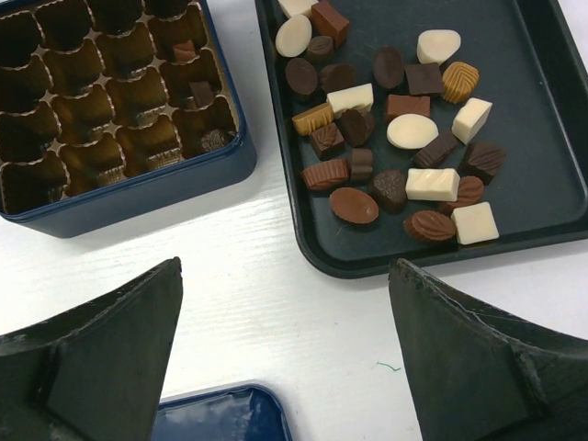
(1) How far is it from the fingertips to the black tray near (559, 190)?
Solution: About 26.5 cm
